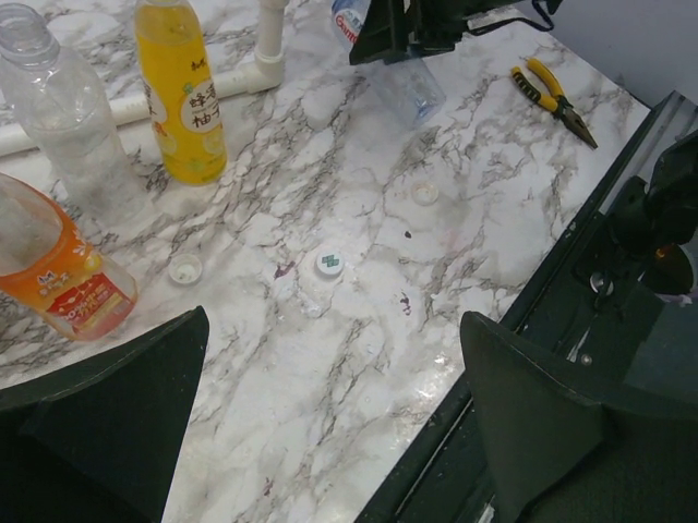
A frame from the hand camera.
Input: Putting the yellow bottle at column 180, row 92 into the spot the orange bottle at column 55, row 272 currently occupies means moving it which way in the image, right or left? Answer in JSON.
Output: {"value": "left"}
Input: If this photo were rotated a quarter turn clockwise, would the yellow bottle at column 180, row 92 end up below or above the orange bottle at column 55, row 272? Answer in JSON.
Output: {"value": "below"}
